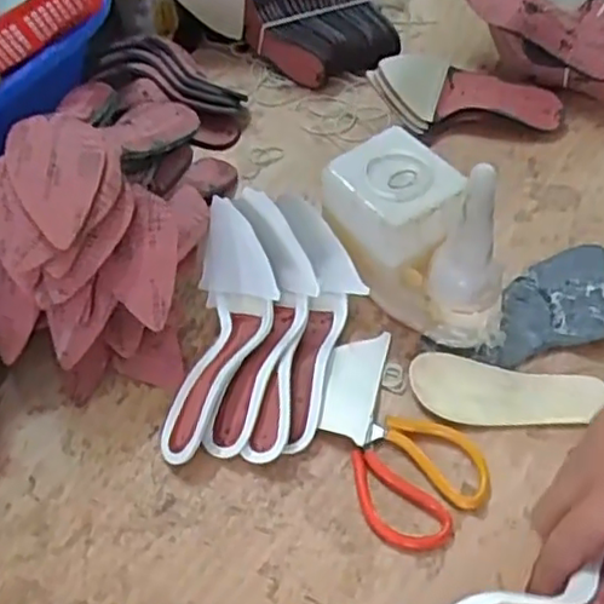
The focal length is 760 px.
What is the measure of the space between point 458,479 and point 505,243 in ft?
0.962

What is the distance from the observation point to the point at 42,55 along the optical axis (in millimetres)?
784

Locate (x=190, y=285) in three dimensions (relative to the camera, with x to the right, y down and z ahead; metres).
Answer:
(-0.118, -0.018, 0.799)

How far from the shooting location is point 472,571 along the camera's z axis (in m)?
0.613

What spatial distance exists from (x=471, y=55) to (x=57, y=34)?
0.568 m

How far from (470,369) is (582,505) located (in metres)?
0.356

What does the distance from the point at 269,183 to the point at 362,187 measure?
20.4 centimetres

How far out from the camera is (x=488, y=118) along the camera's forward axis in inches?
36.24

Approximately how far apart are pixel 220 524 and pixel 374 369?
205mm

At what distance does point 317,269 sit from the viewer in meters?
0.725

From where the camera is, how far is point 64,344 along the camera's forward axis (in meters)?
0.686

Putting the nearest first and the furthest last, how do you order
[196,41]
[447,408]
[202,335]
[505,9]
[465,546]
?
[465,546], [447,408], [202,335], [505,9], [196,41]

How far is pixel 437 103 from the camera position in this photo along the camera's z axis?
3.018 feet

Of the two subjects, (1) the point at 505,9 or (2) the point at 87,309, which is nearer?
(2) the point at 87,309

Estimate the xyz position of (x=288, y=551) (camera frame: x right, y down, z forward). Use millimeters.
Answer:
(-11, 209, 635)

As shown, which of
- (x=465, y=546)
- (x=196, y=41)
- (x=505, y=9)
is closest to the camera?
(x=465, y=546)

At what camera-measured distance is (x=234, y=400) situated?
0.720 m

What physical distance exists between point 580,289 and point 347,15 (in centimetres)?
49.1

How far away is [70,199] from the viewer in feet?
2.108

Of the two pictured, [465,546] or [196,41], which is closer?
[465,546]

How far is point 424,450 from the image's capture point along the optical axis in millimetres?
683

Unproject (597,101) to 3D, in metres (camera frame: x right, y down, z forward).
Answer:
(0.369, -0.251, 0.944)
